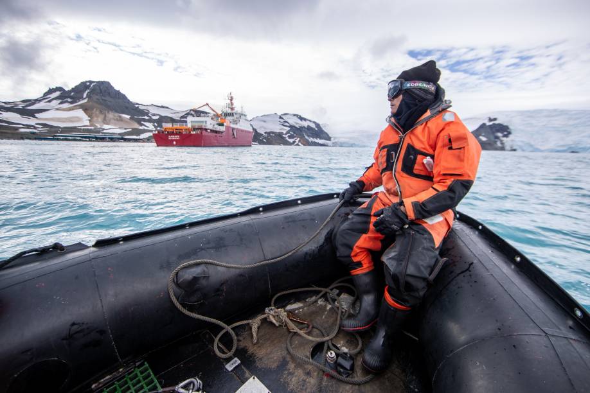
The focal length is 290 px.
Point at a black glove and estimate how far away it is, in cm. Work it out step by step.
Pixel: (390, 219)
Edge pixels: (375, 228), (404, 212)
Apparent size = √((404 - 375)² + (228 - 212)²) = 33 px
Real size ≈ 15.1 cm
Depth = focal length · real size / apparent size = 290 · 15.1 / 33 = 132.7 cm
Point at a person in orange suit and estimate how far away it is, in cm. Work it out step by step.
Pixel: (405, 207)
Edge pixels: (367, 366), (434, 63)
Apparent size = √((434 - 367)² + (366 - 63)²) = 310 px
Real size ≈ 148.1 cm
Depth = focal length · real size / apparent size = 290 · 148.1 / 310 = 138.5 cm
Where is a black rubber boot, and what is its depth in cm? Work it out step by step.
Pixel: (384, 338)
Edge pixels: (371, 371), (394, 308)
Apparent size = √((394 - 371)² + (371 - 308)²) = 67 px
Real size ≈ 30.1 cm
Depth = focal length · real size / apparent size = 290 · 30.1 / 67 = 130.3 cm
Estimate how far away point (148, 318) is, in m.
1.265
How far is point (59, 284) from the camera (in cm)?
114.6
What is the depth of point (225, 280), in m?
1.441
